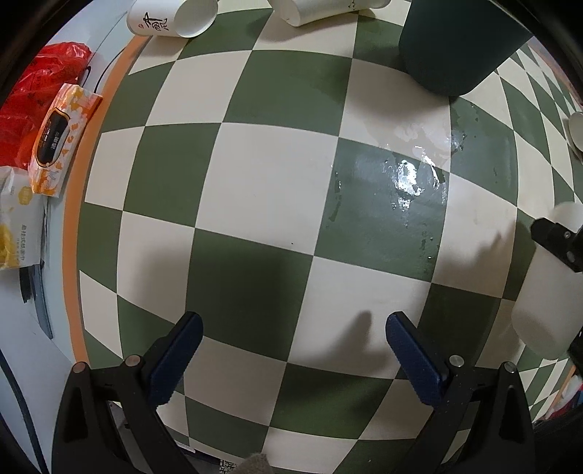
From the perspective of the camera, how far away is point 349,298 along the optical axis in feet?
0.458

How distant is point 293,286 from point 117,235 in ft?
0.549

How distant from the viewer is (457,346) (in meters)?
0.132

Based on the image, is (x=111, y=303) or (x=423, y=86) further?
(x=111, y=303)

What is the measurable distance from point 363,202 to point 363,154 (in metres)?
0.032

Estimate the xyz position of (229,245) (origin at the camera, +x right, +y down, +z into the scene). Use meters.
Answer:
(-0.043, -0.001, 0.147)

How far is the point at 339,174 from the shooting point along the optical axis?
136mm

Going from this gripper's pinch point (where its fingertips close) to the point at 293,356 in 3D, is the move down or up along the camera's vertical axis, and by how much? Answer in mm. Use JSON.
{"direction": "down", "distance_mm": 43}

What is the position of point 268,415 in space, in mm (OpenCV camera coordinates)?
(-21, 147, 153)

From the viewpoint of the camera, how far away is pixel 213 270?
0.149 m

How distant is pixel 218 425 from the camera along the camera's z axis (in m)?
0.161

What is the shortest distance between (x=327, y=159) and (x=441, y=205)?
0.282 feet

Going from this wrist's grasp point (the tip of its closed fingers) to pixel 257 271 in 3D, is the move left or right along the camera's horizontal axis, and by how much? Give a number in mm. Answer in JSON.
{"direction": "left", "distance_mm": 23}

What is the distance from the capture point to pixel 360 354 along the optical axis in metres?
0.141

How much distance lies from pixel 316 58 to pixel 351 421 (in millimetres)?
302

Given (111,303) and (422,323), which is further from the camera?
(111,303)

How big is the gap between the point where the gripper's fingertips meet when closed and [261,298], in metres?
0.027

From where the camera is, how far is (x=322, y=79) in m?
0.130

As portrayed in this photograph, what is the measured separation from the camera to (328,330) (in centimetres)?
14.3

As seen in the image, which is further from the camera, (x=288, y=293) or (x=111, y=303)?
(x=111, y=303)

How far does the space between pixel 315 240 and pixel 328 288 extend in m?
0.032

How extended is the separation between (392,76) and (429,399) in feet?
0.667

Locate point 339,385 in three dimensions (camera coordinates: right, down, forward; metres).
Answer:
(0.035, 0.106, 0.145)

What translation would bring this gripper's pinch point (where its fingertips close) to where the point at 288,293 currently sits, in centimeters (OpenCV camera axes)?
(-0.3, -0.5, 1.4)

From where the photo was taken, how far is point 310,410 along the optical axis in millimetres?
148
